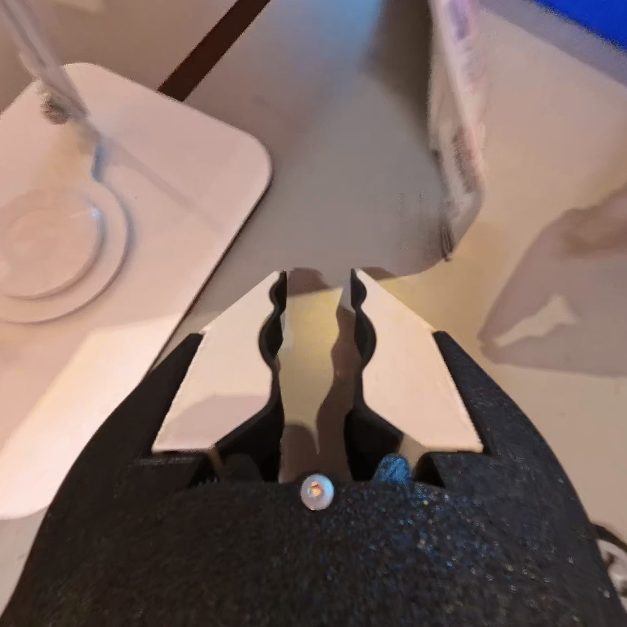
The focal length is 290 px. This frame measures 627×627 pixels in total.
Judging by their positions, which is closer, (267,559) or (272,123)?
(267,559)

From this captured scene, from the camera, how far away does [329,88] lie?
7.48 inches

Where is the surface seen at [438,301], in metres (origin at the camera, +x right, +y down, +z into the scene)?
(0.070, -0.007, 0.161)

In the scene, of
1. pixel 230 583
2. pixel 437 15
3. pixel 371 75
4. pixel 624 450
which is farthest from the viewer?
pixel 371 75

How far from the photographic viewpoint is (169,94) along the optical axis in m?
0.190

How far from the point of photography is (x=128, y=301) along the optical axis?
15.9 centimetres

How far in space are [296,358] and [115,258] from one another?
11.0 cm

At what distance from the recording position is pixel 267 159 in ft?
0.576

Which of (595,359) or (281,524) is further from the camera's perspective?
(595,359)

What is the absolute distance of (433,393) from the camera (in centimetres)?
7.3

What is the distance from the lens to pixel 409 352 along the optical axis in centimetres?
8.6

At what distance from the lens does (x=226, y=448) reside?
6.4 centimetres

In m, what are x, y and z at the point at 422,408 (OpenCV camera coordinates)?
(0.026, 0.022, 0.070)

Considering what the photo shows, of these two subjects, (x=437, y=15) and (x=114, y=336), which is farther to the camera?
(x=114, y=336)

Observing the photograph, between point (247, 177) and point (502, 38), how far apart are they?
209 millimetres

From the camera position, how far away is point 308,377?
154 millimetres

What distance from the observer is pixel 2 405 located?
148 millimetres

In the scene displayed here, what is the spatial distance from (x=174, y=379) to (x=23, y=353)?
0.132m

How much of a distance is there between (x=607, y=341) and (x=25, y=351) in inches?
12.05

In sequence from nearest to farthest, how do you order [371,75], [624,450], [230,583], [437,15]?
[230,583]
[437,15]
[624,450]
[371,75]

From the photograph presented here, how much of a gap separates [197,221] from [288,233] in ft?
0.172

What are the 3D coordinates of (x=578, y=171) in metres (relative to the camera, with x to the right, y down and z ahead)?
(0.167, -0.090, 0.176)

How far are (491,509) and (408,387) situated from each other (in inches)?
1.13
